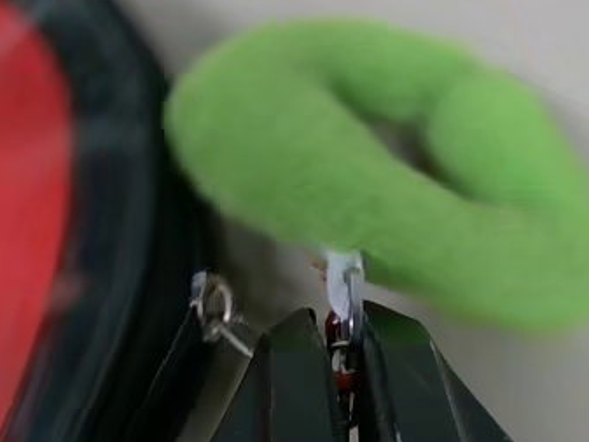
Estimate depth: the spot at pixel (219, 308). (in centimeters) 11.7 centimetres
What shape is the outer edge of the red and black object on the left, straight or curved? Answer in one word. Curved
Distance from the spot at pixel (219, 308) to point (537, 297), in centimeters? 5.1 centimetres
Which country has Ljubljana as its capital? Ljubljana is the capital of Slovenia.
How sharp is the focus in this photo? Rather blurry overall
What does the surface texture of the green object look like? It looks soft and fuzzy, like plush or felt.
Find the distance between point (35, 306) and the camera. (in centimeters) 11.8 centimetres
